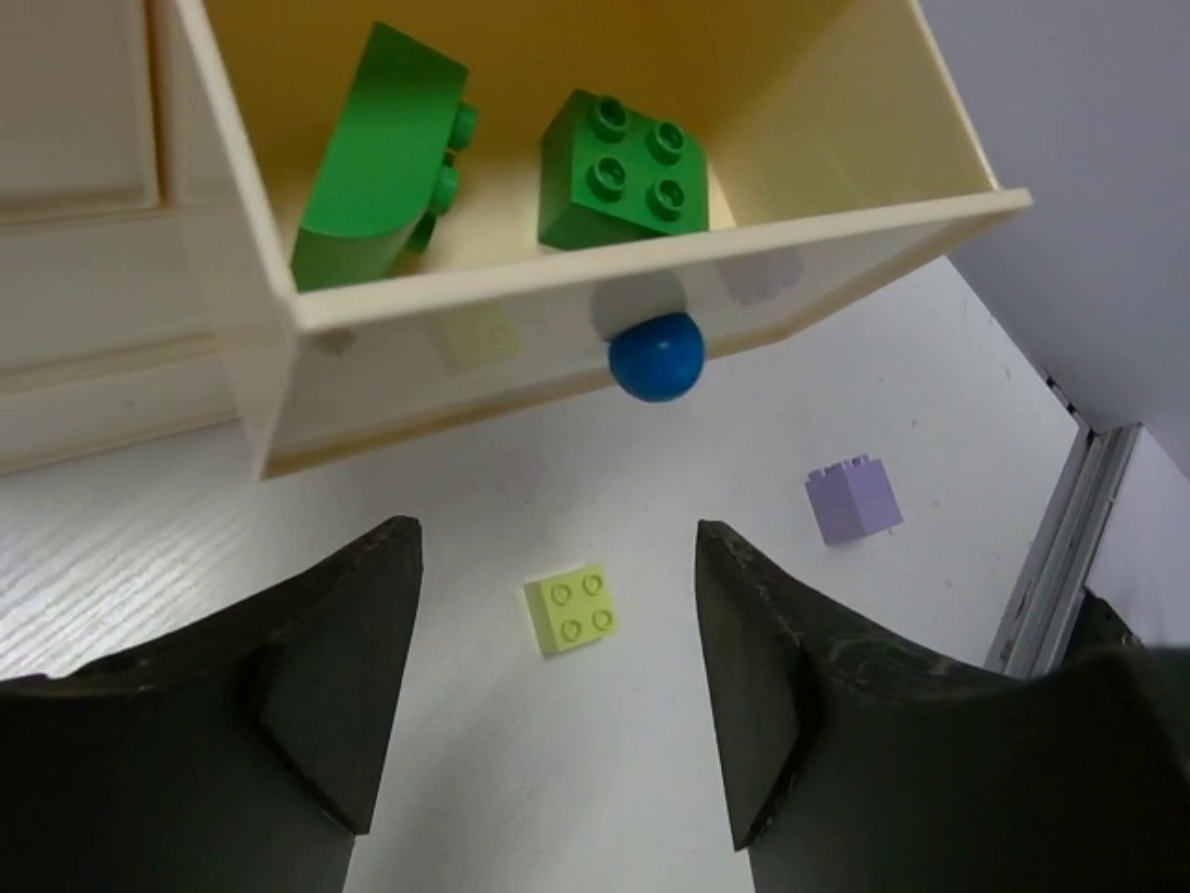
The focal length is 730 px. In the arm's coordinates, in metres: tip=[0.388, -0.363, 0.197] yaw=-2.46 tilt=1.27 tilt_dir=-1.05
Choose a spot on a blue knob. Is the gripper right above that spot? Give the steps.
Blue knob: pixel (657, 356)
Going straight down, the gripper lands at: (371, 624)
Gap right in the picture ≈ 0.006 m
Gap up in the picture ≈ 0.028 m
Picture right, in the arm's axes = (cos(yaw), sin(yaw)) = (cos(-2.46), sin(-2.46)) = (-0.777, -0.630)
Picture up, in the arm's axes = (-sin(yaw), cos(yaw)) = (0.630, -0.777)
Move = gap right * picture right + gap up * picture up = 0.006 * (-0.777, -0.630) + 0.028 * (0.630, -0.777) = (0.013, -0.026) m
Goal = tip + move = (0.388, -0.363) + (0.013, -0.026) = (0.401, -0.389) m
Distance to move = sqrt(0.013^2 + (-0.026)^2) = 0.029 m
Lined up (within 0.02 m)? 0.029 >= 0.02, so no
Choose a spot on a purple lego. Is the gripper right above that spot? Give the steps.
Purple lego: pixel (854, 501)
Going straight down, the gripper lands at: (371, 624)
Gap right in the picture ≈ 0.246 m
Gap up in the picture ≈ 0.076 m
Picture right, in the arm's axes = (cos(yaw), sin(yaw)) = (cos(-2.46), sin(-2.46)) = (-0.777, -0.630)
Picture up, in the arm's axes = (-sin(yaw), cos(yaw)) = (0.630, -0.777)
Move = gap right * picture right + gap up * picture up = 0.246 * (-0.777, -0.630) + 0.076 * (0.630, -0.777) = (-0.143, -0.214) m
Goal = tip + move = (0.388, -0.363) + (-0.143, -0.214) = (0.245, -0.577) m
Distance to move = sqrt((-0.143)^2 + (-0.214)^2) = 0.257 m
Lined up (within 0.02 m)? 0.257 >= 0.02, so no
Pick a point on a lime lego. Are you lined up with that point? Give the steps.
Lime lego: pixel (581, 607)
Going straight down, the gripper lands at: (371, 624)
Gap right in the picture ≈ 0.086 m
Gap up in the picture ≈ 0.010 m
Picture right, in the arm's axes = (cos(yaw), sin(yaw)) = (cos(-2.46), sin(-2.46)) = (-0.777, -0.630)
Picture up, in the arm's axes = (-sin(yaw), cos(yaw)) = (0.630, -0.777)
Move = gap right * picture right + gap up * picture up = 0.086 * (-0.777, -0.630) + 0.010 * (0.630, -0.777) = (-0.061, -0.062) m
Goal = tip + move = (0.388, -0.363) + (-0.061, -0.062) = (0.327, -0.425) m
Distance to move = sqrt((-0.061)^2 + (-0.062)^2) = 0.087 m
Lined up (within 0.02 m)? 0.087 >= 0.02, so no
